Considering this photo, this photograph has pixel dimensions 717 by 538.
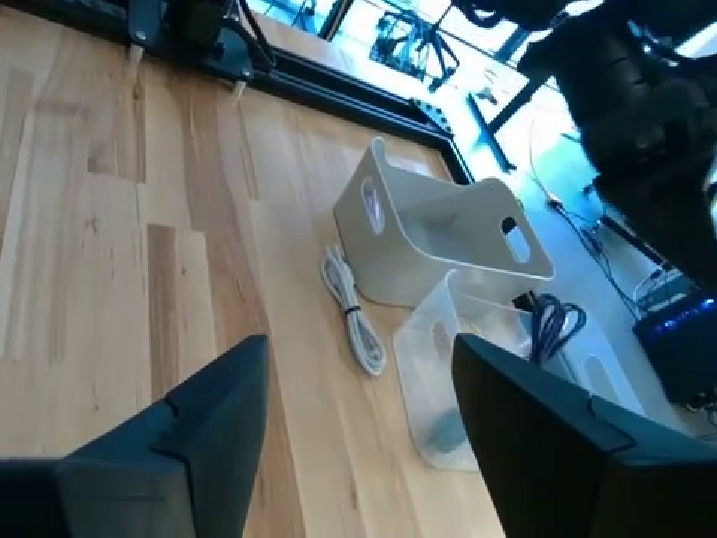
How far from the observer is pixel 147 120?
0.412 m

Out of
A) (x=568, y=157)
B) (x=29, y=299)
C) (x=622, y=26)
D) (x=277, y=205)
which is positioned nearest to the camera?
(x=29, y=299)

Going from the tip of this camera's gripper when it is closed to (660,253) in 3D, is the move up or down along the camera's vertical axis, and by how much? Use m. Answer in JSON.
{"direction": "up", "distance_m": 0.028}

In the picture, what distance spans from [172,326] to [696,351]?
9.393 feet

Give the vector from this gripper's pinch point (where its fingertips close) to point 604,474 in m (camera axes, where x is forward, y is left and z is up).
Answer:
(-0.049, -0.027, -0.006)

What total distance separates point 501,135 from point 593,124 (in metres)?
3.324

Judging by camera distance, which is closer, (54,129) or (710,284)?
(710,284)

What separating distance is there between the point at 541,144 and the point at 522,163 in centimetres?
53.3

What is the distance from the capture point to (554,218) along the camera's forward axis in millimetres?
3082

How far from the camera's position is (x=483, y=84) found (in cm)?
386.5

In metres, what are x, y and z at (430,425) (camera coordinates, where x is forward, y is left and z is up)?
(0.374, -0.054, -0.119)

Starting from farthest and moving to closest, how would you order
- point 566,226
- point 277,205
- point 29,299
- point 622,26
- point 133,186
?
point 566,226 → point 277,205 → point 133,186 → point 622,26 → point 29,299

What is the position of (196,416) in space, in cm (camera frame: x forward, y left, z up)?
(6.6, 2.3, -2.1)

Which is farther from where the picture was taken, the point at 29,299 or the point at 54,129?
the point at 54,129

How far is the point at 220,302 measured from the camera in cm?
34.7

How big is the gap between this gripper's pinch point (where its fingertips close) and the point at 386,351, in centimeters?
30.8

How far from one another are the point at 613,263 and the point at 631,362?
831mm

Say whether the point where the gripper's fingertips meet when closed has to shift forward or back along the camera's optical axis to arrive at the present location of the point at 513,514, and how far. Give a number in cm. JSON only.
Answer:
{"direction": "back", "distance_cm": 2.7}

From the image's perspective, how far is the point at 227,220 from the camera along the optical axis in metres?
0.398

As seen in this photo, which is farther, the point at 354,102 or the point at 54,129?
the point at 354,102

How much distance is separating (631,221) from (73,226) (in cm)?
35.9

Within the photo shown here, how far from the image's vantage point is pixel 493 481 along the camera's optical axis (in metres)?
0.089

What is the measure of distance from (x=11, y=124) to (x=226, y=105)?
20.5cm

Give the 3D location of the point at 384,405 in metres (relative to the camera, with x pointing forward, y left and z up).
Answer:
(0.378, -0.019, -0.106)

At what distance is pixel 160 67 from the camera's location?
0.465 meters

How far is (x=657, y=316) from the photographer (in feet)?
9.037

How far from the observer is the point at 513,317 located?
20.21 inches
